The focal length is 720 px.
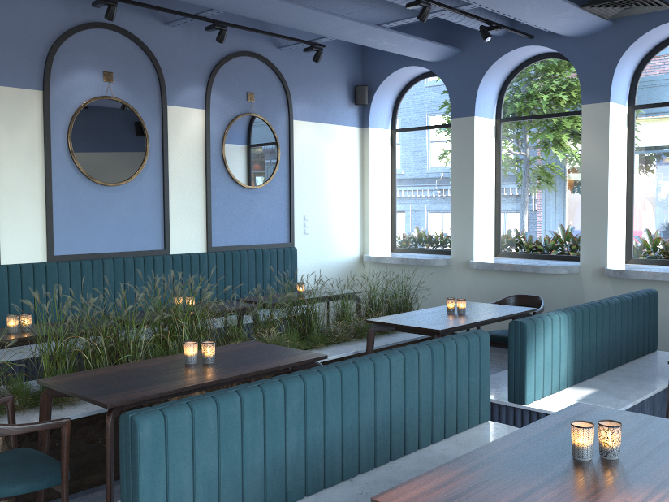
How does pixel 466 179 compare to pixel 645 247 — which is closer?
pixel 645 247

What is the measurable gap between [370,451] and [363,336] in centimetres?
302

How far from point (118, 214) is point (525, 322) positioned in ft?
14.1

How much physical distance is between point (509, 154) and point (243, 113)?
3.22 metres

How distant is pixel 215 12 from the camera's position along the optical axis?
683cm

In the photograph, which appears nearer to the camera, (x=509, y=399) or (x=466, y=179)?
(x=509, y=399)

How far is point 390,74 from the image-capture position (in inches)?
363

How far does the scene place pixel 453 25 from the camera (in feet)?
28.0

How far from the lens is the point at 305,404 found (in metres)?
2.91

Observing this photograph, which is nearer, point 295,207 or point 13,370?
point 13,370

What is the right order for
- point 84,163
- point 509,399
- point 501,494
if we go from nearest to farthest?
point 501,494, point 509,399, point 84,163

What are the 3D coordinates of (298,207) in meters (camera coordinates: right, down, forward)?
(-0.44, -0.53, 8.77)

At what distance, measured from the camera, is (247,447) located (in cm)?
269

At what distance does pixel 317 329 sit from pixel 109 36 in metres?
3.46

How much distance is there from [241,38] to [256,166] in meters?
1.43

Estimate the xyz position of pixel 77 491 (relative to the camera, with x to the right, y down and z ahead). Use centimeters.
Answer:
(-148, 138, 414)

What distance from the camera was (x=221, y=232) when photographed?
7916 mm

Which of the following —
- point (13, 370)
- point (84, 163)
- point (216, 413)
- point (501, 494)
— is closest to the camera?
point (501, 494)

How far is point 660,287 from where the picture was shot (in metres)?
7.09

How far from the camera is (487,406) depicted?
3.94 meters

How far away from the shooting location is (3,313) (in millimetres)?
6135

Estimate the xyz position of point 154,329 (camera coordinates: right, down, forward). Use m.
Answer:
(-1.28, 0.56, 5.12)

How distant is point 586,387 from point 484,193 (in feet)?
14.0
